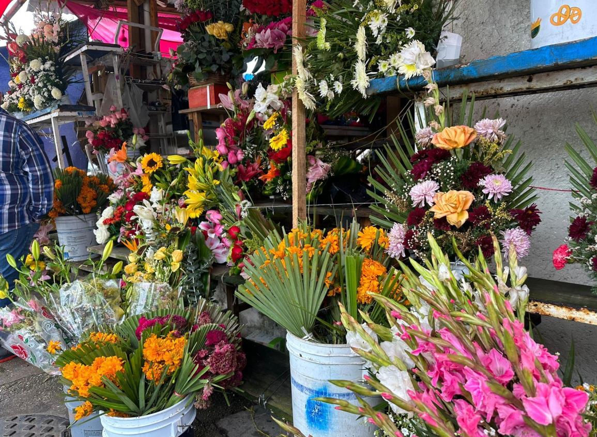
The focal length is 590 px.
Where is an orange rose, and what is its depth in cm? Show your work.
Pixel: (453, 206)
Opposite edges: (431, 208), (472, 202)
Apparent size = √((472 - 431)² + (208 - 202)²) = 41 px
True size ≈ 12.8 cm
Distance from the camera = focal length · true size / apparent size = 590 · 12.8 / 41 = 184.2 cm
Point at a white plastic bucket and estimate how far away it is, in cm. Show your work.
Pixel: (76, 235)
Opposite edges: (75, 260), (77, 215)
Apparent size = √((77 - 75)² + (260 - 215)²) = 45 px
True size ≈ 31.0 cm
Distance from the camera = focal length · true size / apparent size = 590 · 31.0 / 45 = 406.4 cm
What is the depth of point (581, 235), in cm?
170.2
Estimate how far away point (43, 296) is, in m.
2.510
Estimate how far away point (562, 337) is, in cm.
228.6
